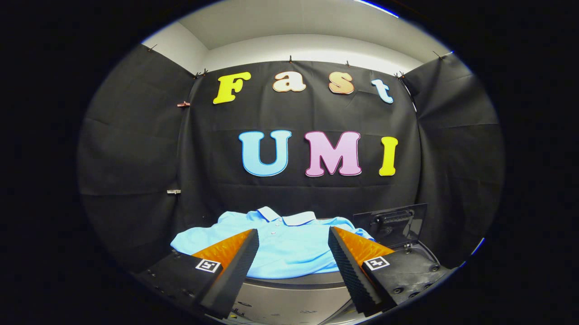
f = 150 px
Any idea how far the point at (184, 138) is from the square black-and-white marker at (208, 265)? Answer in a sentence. I get 110.8 cm.
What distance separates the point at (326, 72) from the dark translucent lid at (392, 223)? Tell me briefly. Roughly 117.7 cm.
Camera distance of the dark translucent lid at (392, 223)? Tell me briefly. 42.0 cm or so.
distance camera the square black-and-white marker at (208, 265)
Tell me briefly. About 5.9 cm.
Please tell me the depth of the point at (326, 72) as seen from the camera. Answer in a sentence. I'd say 88.5 cm.
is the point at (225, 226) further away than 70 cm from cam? no
